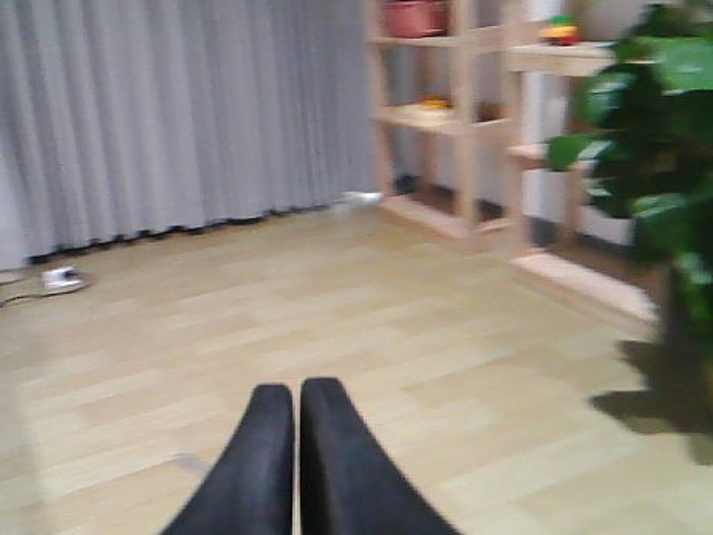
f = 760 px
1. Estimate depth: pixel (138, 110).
Around 2805 millimeters.
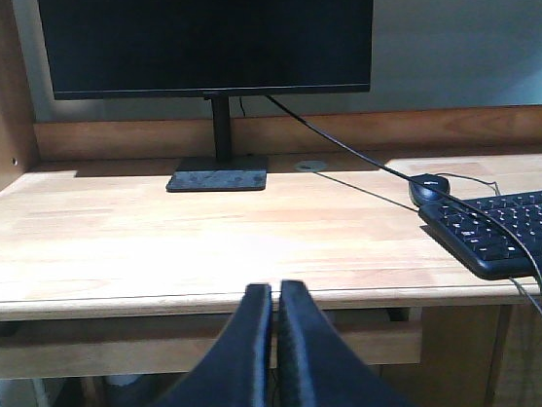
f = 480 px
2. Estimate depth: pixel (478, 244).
Around 581 millimeters.
